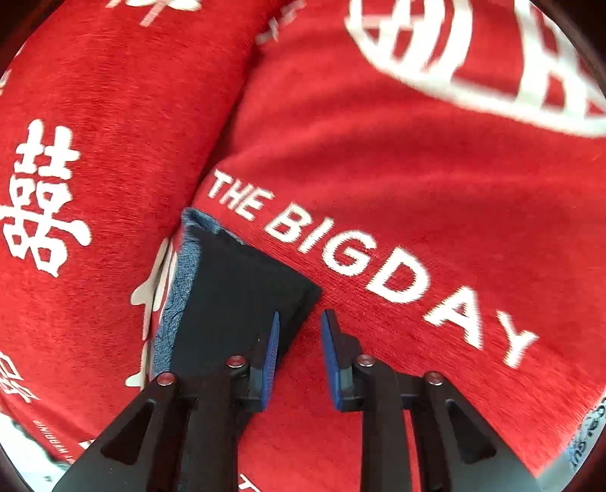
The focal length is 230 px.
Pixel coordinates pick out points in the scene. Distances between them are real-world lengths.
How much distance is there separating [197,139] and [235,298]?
0.170 m

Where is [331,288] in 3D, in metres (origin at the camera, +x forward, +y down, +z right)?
(0.143, 0.021, 0.017)

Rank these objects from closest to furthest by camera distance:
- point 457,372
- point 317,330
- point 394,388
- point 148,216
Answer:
point 394,388 < point 457,372 < point 317,330 < point 148,216

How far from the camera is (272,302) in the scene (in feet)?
0.506

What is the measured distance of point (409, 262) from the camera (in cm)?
12.5

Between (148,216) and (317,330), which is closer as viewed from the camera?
(317,330)

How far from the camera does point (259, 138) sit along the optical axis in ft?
0.624

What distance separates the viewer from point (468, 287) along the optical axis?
10.4 cm

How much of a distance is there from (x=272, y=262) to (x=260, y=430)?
0.141 metres

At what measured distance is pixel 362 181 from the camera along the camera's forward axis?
143 millimetres

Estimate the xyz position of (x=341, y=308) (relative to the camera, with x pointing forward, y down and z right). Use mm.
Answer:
(136, 32, 23)

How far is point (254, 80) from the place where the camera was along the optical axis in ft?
0.595

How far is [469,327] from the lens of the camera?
0.320 ft

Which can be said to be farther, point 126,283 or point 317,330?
point 126,283

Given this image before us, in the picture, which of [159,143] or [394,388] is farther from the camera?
[159,143]

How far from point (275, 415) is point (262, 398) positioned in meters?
0.102

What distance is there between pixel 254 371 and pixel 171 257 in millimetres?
243

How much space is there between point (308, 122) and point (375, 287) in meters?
0.130

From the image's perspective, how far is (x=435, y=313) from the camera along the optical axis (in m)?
0.109

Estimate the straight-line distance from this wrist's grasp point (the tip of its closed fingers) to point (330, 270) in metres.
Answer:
0.036

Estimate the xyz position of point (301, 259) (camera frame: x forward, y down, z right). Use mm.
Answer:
(159, 3, -1)

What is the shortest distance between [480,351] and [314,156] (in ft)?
0.555

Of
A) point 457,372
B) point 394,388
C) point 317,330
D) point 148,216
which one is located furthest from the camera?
point 148,216

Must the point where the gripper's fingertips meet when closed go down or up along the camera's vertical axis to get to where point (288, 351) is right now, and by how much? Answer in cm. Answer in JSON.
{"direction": "down", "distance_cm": 2.9}

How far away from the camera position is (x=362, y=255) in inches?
5.50

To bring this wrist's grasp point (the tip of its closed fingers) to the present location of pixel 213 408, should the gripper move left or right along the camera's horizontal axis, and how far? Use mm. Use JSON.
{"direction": "left", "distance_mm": 29}

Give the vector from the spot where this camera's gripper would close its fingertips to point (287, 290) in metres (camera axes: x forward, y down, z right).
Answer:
(0.022, -0.013, -0.012)
